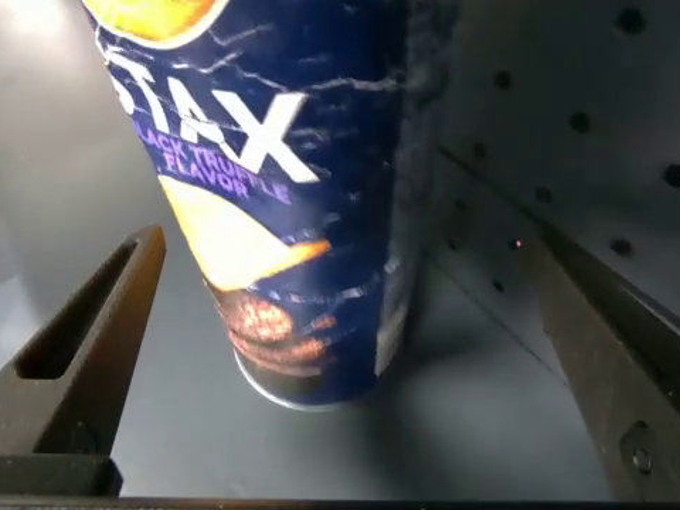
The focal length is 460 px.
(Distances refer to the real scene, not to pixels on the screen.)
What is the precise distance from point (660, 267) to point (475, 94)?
68 millimetres

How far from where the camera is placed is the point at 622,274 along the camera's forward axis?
130 mm

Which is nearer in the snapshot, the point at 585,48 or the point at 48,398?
the point at 48,398

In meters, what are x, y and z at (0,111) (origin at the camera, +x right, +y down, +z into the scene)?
(-0.218, -0.093, 0.283)

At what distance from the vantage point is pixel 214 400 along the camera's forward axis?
0.571ft

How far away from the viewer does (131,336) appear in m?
0.10

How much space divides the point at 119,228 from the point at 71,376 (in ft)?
0.54

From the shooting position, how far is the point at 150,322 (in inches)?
7.63

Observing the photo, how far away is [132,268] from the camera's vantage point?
98mm

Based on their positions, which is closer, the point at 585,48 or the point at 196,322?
the point at 585,48

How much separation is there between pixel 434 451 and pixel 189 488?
86mm

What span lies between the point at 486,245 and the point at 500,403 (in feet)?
0.18

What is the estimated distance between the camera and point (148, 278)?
0.11m

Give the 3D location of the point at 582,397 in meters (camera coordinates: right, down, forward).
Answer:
(0.049, 0.029, 0.097)

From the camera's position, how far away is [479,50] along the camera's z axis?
130 mm

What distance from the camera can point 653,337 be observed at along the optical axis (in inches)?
3.39

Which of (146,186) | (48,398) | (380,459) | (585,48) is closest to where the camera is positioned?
(48,398)

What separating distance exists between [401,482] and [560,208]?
0.331ft

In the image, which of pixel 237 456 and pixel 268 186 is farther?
pixel 237 456

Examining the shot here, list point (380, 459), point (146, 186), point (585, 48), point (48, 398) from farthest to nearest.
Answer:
1. point (146, 186)
2. point (380, 459)
3. point (585, 48)
4. point (48, 398)

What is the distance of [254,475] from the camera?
159 mm

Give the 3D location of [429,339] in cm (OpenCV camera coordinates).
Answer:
(3.5, 3.3, 18.4)

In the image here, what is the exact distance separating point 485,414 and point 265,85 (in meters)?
0.14
